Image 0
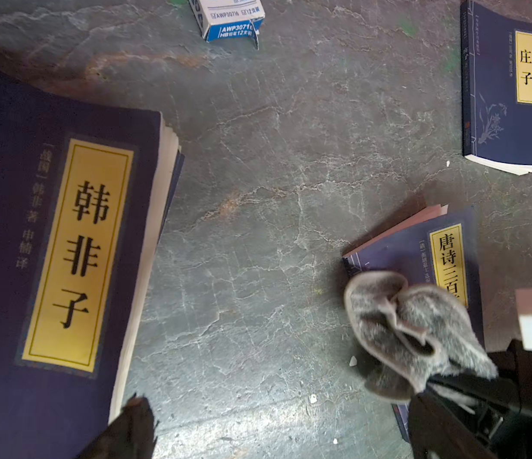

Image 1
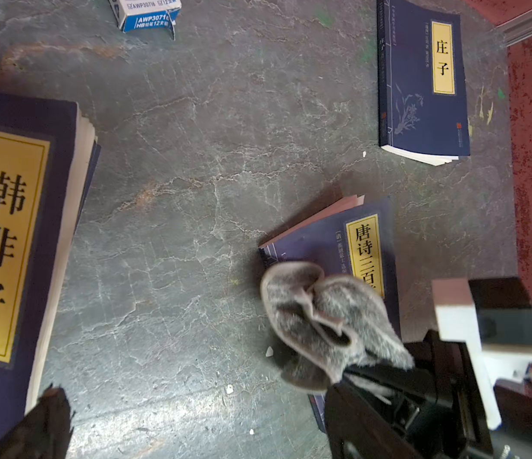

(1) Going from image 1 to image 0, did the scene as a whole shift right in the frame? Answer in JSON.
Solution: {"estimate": "yes"}
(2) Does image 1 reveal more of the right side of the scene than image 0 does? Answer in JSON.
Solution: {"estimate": "yes"}
